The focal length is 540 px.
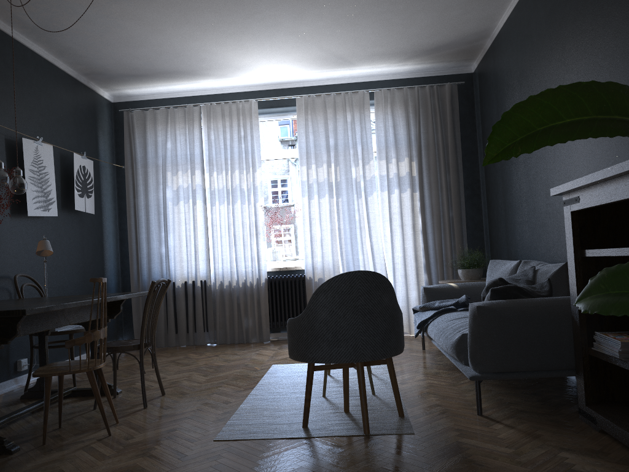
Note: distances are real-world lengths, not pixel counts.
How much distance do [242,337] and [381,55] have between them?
11.3 ft

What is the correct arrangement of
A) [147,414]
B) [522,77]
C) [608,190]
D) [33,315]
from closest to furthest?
[608,190]
[33,315]
[147,414]
[522,77]

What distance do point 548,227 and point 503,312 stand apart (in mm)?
1652

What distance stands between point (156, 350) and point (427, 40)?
4360 mm

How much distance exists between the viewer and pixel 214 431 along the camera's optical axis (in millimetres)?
2885

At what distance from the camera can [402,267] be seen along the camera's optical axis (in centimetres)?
610

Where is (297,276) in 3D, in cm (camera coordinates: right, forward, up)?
(-19, 621, -37)

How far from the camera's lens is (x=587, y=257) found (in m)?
2.72

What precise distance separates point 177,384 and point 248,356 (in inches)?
46.0

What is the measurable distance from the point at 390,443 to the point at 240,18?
12.2 feet

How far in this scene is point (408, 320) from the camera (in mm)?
6072

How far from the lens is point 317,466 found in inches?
90.8

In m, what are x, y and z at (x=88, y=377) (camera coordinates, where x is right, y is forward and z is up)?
(-1.21, 2.92, -0.71)

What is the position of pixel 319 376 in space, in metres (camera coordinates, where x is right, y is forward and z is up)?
(0.03, 4.12, -1.00)

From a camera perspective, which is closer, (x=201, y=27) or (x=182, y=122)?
(x=201, y=27)

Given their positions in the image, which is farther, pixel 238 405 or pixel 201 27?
pixel 201 27

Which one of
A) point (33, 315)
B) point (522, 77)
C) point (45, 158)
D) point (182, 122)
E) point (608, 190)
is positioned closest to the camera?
point (608, 190)

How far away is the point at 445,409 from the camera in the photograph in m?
3.04

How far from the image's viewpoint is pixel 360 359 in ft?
8.87

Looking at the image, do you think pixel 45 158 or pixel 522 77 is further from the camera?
pixel 45 158

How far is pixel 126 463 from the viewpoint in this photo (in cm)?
249

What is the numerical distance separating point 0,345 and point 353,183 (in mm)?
4144

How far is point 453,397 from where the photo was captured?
328 cm
